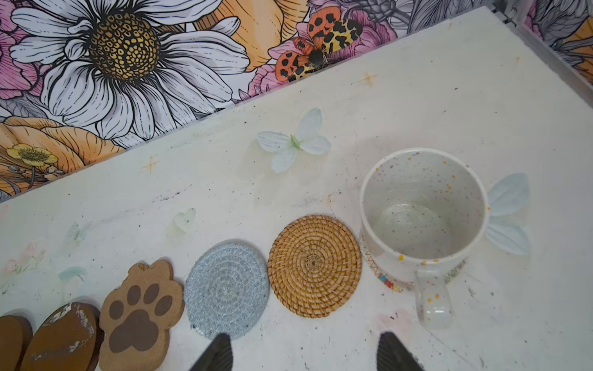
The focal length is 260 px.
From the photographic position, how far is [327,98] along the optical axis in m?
0.41

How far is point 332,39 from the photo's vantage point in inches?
17.27

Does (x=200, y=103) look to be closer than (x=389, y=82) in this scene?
No

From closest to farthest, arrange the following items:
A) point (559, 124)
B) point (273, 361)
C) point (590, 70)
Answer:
point (273, 361) → point (559, 124) → point (590, 70)

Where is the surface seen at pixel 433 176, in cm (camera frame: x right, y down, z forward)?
(12.2, -0.7, 23.1)

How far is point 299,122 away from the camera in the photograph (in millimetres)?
399

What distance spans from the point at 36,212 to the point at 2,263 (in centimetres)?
8.5

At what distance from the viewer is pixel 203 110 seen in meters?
0.49

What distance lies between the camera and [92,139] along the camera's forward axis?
1.605 ft

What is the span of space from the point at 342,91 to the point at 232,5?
189mm

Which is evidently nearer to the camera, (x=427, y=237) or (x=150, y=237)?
(x=427, y=237)

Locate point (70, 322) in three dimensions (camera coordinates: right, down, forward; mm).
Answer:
(-286, 162, 337)

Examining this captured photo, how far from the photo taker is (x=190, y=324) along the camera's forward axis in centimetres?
30.0

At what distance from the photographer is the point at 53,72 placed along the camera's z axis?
0.40 m

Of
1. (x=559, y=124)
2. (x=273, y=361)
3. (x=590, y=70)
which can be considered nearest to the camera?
(x=273, y=361)

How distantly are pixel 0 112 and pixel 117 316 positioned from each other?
14.06 inches

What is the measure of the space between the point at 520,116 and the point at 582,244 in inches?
5.75

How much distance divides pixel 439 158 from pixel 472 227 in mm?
56

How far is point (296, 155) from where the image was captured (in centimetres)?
37.1

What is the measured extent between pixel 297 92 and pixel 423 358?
0.36 meters

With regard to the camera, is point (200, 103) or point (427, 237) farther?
point (200, 103)

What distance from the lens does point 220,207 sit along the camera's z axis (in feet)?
1.20

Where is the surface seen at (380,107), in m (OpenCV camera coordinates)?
(0.118, -0.102, 0.370)
